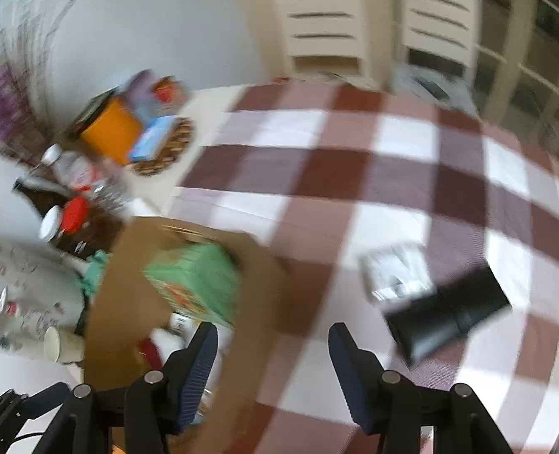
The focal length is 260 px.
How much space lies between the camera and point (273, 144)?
0.439 metres

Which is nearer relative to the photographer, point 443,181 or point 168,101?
point 443,181

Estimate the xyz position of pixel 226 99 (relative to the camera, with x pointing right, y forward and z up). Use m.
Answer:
(-0.121, 0.541, 0.304)

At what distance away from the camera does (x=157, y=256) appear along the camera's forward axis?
0.259 m

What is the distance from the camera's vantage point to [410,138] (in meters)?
0.385

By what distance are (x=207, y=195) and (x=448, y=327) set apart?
1.335ft

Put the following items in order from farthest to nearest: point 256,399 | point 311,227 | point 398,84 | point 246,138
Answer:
point 398,84, point 246,138, point 311,227, point 256,399

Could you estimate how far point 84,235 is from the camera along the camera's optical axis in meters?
0.361

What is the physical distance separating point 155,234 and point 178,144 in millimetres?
302

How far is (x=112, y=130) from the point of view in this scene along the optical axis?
46.1 cm

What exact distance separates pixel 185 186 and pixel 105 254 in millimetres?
210

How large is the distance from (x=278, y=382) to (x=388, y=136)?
0.417 m

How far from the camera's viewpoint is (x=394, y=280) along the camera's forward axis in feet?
0.873

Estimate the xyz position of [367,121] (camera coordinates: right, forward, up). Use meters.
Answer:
(0.157, 0.419, 0.195)

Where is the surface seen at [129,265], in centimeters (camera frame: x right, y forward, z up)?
(-16.4, 24.3, -3.8)

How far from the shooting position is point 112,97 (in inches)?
17.10

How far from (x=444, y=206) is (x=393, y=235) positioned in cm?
9.9

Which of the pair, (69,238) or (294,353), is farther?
(69,238)

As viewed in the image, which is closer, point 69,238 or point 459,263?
point 459,263

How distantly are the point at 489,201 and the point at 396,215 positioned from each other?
0.175m

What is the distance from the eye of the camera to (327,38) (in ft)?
2.800

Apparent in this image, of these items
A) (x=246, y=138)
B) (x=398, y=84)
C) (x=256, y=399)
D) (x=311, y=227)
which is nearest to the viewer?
(x=256, y=399)

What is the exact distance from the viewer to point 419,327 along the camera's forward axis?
0.240m
